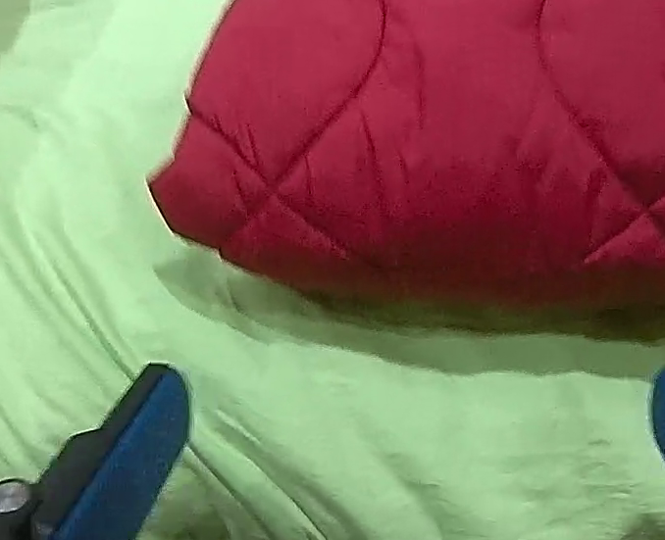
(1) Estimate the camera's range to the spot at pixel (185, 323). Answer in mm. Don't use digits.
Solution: Two hundred fifty-two millimetres.
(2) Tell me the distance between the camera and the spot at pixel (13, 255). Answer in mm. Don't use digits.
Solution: Three hundred millimetres.
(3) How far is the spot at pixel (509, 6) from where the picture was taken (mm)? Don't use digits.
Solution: Two hundred five millimetres.
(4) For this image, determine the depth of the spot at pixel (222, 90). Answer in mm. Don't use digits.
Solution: Two hundred twenty millimetres.
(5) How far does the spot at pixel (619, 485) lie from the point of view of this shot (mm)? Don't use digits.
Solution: Two hundred seven millimetres.
